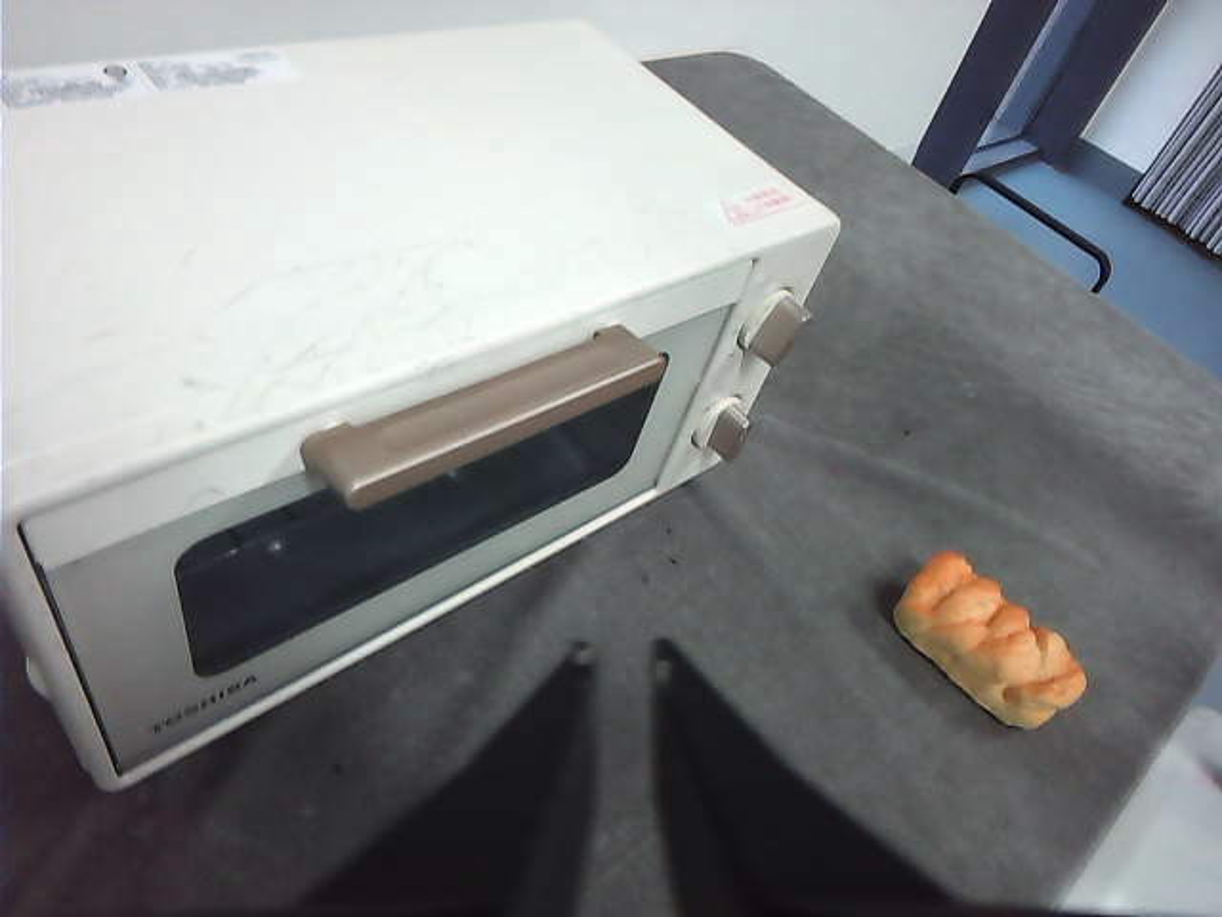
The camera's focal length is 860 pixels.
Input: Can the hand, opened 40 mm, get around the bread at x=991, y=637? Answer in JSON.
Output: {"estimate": false}
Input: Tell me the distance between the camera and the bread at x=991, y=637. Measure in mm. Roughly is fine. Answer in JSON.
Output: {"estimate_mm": 482}
